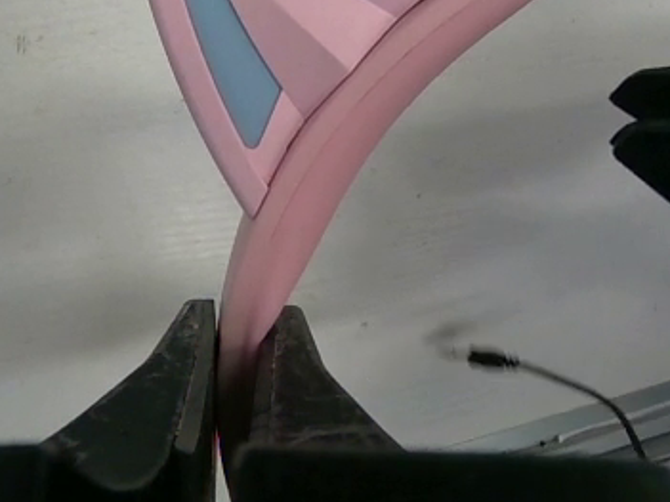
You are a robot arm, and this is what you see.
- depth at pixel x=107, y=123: 0.270m.
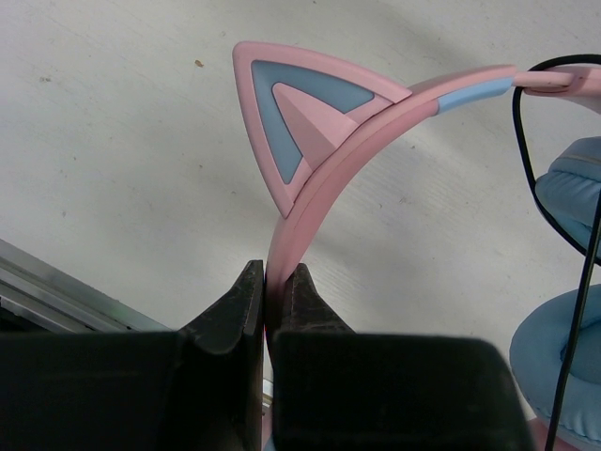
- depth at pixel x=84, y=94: 0.287m.
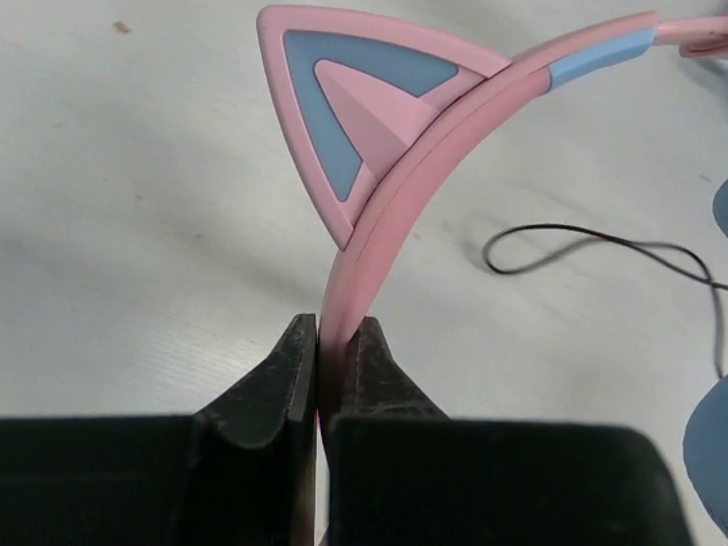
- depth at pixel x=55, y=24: 0.236m.
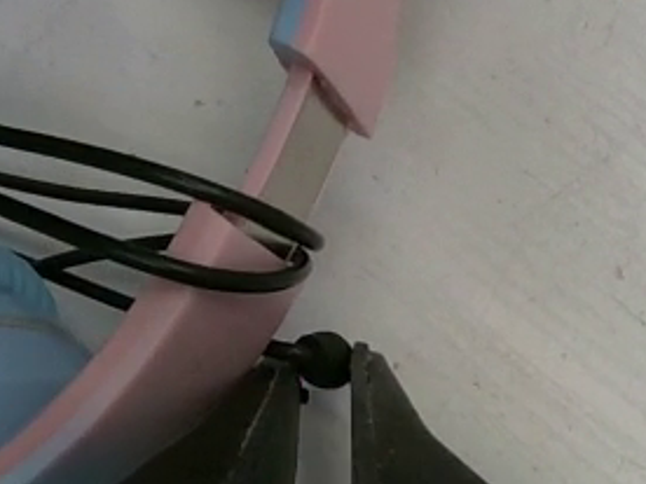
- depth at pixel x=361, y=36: 0.126m.
